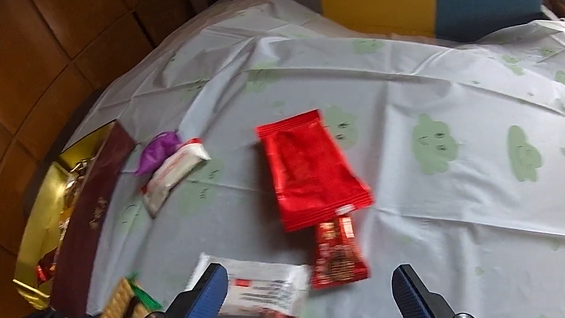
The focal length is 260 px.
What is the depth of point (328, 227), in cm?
16.8
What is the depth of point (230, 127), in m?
0.258
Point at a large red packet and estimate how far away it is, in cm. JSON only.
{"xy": [316, 187], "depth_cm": 17.7}
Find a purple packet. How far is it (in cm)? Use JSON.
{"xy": [164, 145], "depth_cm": 23.4}
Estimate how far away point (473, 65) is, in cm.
24.4
